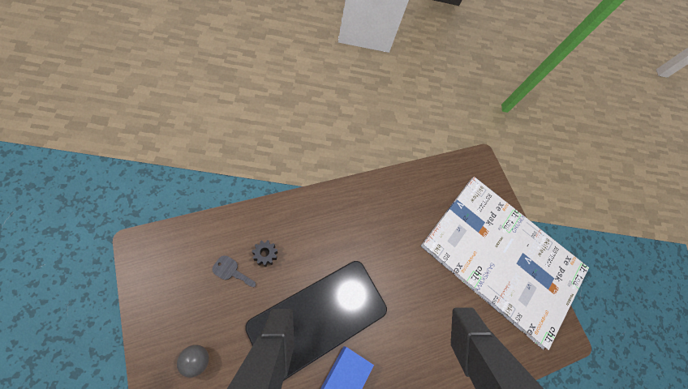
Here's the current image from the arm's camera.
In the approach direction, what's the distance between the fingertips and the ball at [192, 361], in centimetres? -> It's 18.6 centimetres.
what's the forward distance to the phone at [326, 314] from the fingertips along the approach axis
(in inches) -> Looks like 9.8 inches.
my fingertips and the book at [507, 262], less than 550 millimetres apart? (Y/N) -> Y
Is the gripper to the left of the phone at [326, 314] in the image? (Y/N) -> N
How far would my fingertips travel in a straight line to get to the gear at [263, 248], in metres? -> About 0.302 metres from the gear at [263, 248].
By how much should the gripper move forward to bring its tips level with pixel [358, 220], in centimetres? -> Estimated 32.5 centimetres.
